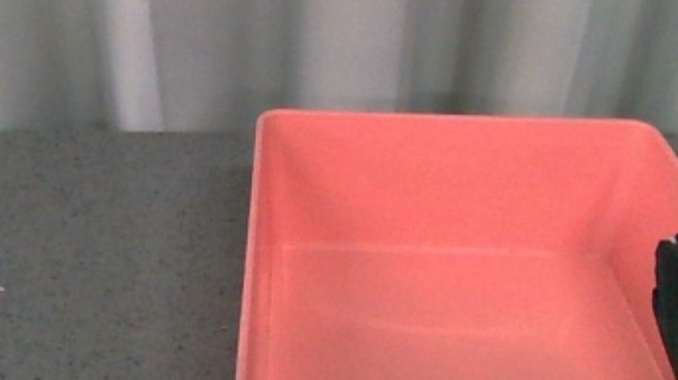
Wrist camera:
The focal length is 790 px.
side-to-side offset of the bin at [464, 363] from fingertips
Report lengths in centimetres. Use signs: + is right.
+11.7

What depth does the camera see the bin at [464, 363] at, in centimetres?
45.5

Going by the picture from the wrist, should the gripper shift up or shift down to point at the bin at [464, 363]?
down

